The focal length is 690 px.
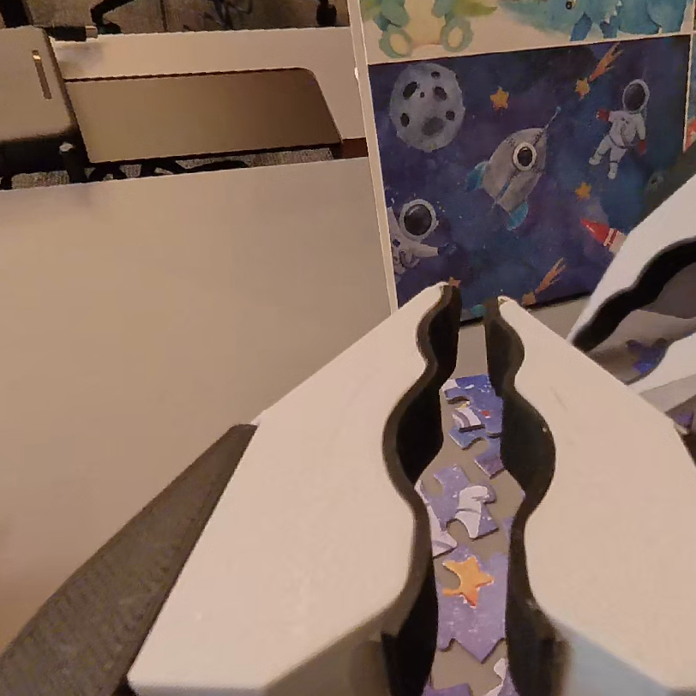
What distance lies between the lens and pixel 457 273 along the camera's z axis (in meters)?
0.297

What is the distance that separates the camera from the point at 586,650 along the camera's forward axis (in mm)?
64

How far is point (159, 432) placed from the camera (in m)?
0.277

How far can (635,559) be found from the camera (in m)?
0.071

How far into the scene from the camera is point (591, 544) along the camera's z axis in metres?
0.074

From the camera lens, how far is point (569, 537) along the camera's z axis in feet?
0.247

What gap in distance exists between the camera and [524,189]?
0.291 meters

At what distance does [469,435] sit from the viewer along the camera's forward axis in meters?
0.267
